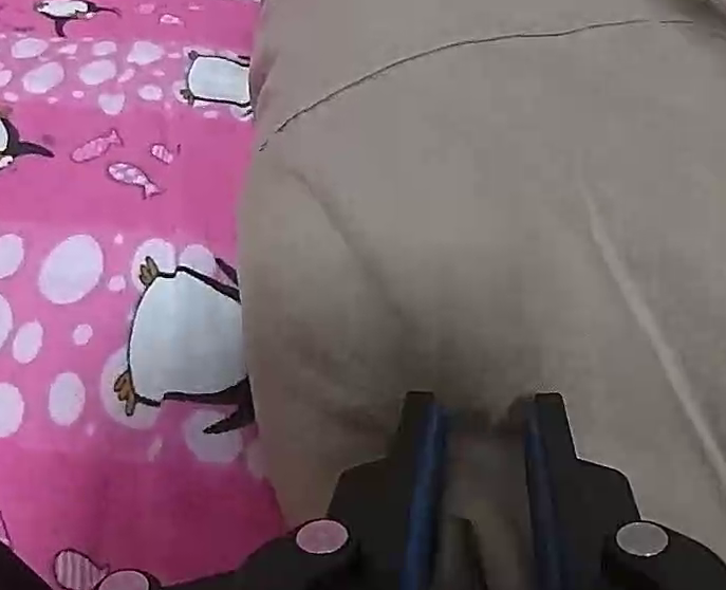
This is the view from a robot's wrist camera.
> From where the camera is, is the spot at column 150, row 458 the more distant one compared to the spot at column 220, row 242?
no
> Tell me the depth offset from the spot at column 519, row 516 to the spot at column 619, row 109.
by 48 mm
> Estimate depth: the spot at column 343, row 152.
It's about 144 mm away.
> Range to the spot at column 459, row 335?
121 mm from the camera.
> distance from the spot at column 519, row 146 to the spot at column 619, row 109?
About 33 mm.
